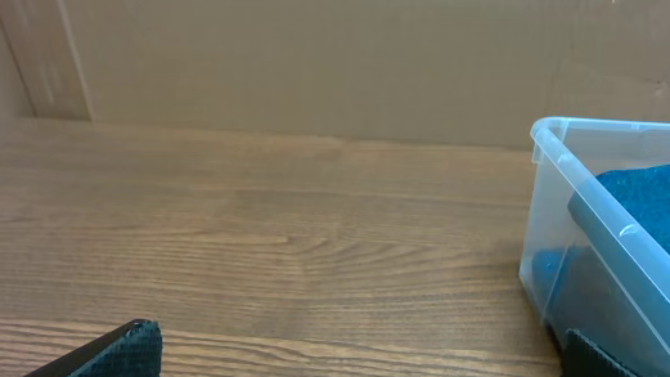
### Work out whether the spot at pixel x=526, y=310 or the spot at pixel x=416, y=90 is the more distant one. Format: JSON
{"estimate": "spot at pixel x=416, y=90"}

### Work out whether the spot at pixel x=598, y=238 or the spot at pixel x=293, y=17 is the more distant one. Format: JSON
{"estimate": "spot at pixel x=293, y=17"}

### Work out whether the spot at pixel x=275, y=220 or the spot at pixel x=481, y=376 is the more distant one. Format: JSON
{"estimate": "spot at pixel x=275, y=220"}

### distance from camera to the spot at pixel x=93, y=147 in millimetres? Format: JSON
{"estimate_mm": 575}

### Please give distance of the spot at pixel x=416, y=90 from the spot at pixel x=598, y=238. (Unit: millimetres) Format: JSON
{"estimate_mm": 400}

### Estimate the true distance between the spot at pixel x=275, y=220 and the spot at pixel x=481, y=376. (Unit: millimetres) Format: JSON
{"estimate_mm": 242}

